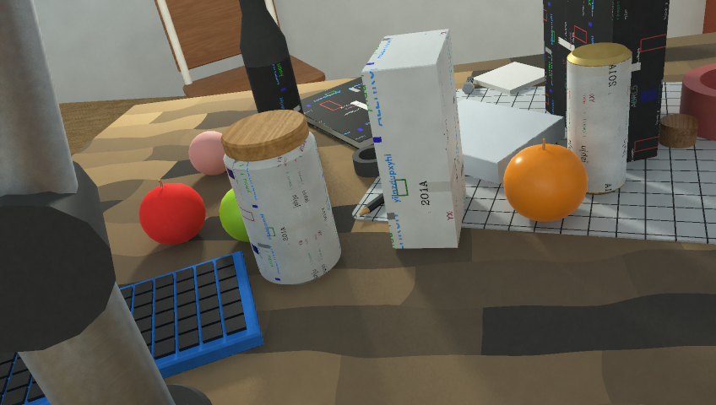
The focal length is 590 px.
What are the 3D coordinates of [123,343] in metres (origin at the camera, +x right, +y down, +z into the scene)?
(-0.125, 0.075, 0.314)

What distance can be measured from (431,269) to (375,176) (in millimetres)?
191

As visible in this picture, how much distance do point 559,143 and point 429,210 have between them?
23.7 centimetres

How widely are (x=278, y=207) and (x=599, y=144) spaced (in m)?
0.29

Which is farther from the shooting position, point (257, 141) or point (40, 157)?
point (257, 141)

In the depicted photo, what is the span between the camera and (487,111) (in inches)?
28.19

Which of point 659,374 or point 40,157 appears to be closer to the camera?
point 40,157

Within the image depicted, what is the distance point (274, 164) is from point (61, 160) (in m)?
0.21

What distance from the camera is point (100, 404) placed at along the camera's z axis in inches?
12.27

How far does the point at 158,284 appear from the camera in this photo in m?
0.54

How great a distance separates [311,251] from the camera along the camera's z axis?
0.51 m

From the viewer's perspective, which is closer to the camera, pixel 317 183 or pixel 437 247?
pixel 317 183

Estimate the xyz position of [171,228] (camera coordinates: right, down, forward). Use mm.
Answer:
(-188, 26, 598)

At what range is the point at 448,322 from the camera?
1.492 ft

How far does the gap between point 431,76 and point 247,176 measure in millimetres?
164

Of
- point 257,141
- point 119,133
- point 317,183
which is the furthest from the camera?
point 119,133

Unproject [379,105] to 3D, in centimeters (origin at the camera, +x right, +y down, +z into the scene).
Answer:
(1.7, -7.8, 47.6)

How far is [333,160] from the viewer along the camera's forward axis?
741 mm

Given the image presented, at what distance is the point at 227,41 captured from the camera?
87.79 inches

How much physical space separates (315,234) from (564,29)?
365 millimetres

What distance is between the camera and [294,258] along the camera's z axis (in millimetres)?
509

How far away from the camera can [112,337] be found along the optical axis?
0.31 m

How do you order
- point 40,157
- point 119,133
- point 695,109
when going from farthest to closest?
point 119,133, point 695,109, point 40,157
